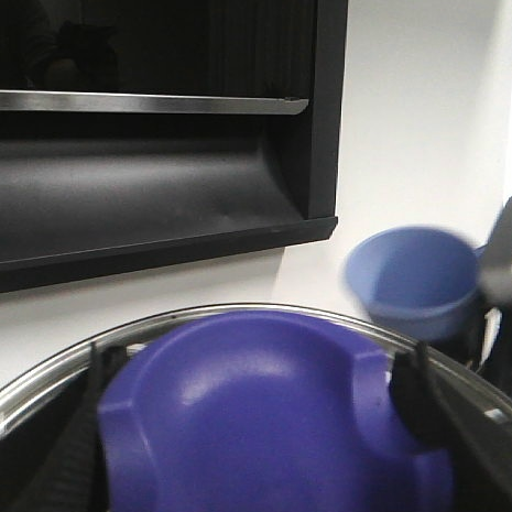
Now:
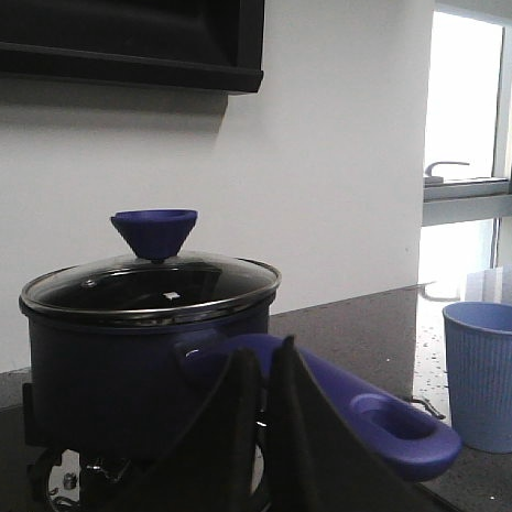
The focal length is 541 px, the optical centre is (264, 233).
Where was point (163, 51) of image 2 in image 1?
[220, 210]
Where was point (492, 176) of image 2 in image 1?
out of view
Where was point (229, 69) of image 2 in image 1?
[298, 223]
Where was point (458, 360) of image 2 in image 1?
out of view
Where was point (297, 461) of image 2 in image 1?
on the gripper
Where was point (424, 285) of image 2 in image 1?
hidden
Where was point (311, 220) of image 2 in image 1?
hidden
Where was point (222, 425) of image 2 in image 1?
on the gripper
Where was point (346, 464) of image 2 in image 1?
on the gripper
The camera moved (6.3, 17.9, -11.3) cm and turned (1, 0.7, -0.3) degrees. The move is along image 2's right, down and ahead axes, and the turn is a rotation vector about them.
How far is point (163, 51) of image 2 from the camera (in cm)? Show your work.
Same point in image 1: (220, 210)
Lens distortion: small
Corrected for the turn = (220, 210) rotated by (-1, -0.7, 0.3) degrees = (213, 219)
Disparity in y = 219 - 51 = 168 px
Pixels from centre = 219 - 233 = -14 px
Depth = (focal length · move down - pixels from centre · move ahead) / disparity = (541 · 17.9 - (-14) · (-11.3)) / 168 = (9683.9 - 158.2) / 168 = 9525.7 / 168 = 56.7 cm
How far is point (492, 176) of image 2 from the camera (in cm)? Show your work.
Same point in image 1: out of view, so can't triangulate
Depth ≈ 174.3 cm
